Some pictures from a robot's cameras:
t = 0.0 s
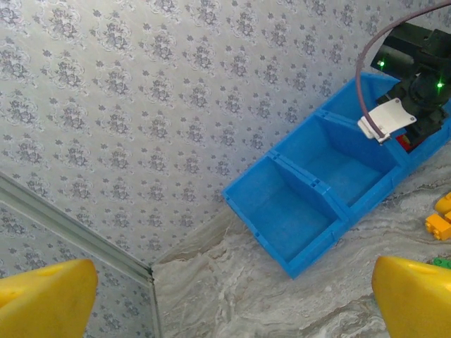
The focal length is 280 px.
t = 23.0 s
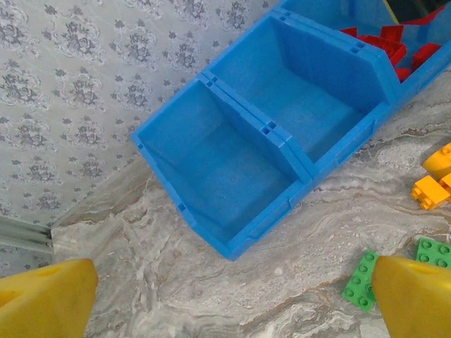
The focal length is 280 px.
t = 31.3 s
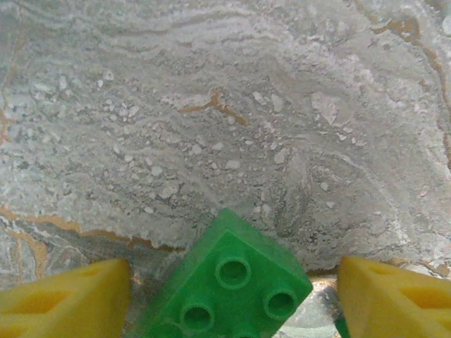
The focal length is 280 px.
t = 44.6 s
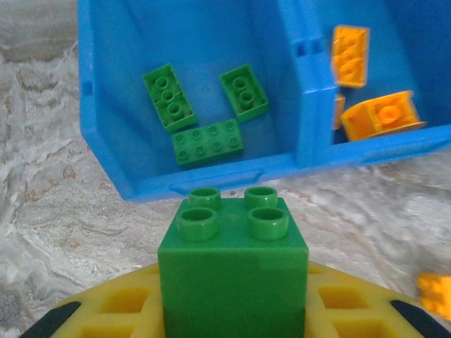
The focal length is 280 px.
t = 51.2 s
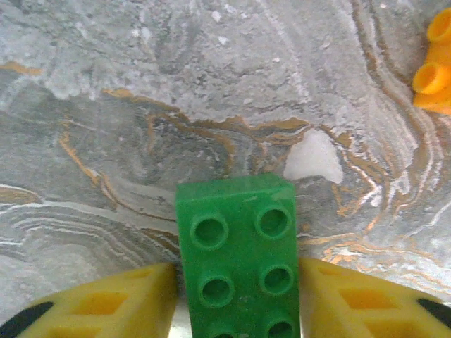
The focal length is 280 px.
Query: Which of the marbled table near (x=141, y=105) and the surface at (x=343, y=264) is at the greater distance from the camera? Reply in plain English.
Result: Checking the marbled table near (x=141, y=105) against the surface at (x=343, y=264), the farther from the camera turns out to be the surface at (x=343, y=264).
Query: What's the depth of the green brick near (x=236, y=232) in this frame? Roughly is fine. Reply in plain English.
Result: The distance from the camera to the green brick near (x=236, y=232) is 0.07 m.
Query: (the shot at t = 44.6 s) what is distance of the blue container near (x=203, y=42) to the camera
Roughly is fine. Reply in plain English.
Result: The blue container near (x=203, y=42) has a depth from the camera of 0.31 m.
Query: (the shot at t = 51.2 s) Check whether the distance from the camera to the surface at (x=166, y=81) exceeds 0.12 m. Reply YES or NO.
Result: NO
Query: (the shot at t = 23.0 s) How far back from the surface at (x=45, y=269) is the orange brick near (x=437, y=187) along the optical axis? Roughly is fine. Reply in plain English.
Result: The difference in camera distance, the orange brick near (x=437, y=187) minus the surface at (x=45, y=269), is 0.24 m.
